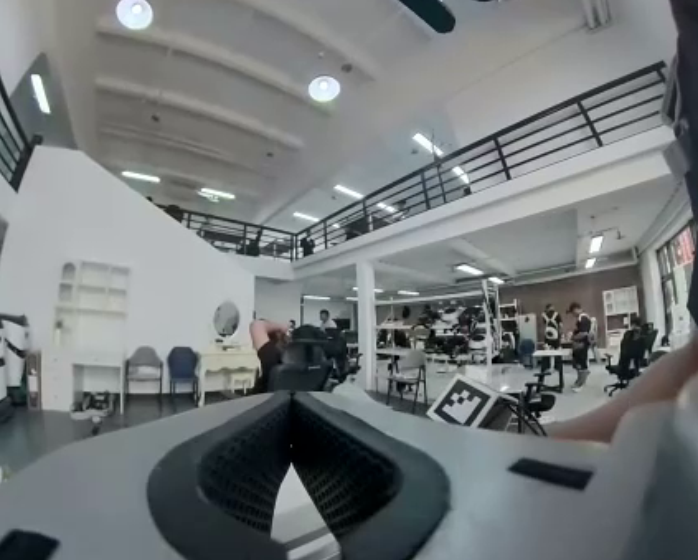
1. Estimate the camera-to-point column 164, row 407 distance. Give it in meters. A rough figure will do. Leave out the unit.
2.4
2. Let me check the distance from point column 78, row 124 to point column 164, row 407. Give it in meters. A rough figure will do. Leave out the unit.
5.1
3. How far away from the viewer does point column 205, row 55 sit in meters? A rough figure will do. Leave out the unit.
2.6
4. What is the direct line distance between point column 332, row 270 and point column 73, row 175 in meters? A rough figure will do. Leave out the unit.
4.7
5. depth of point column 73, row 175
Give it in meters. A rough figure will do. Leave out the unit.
1.9
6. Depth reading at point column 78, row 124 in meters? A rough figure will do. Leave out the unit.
2.3
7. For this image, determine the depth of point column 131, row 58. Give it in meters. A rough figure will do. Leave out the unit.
2.2
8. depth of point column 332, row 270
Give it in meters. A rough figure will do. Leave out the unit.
5.1
